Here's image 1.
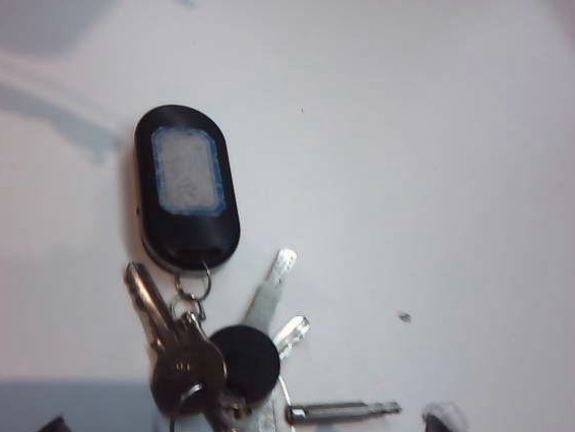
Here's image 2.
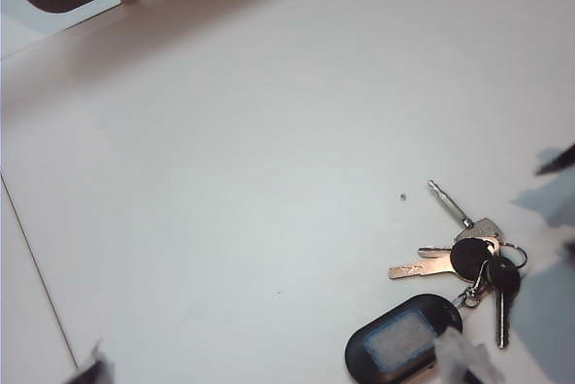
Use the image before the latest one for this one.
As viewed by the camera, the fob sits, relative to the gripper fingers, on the left.
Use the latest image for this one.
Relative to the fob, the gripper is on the left.
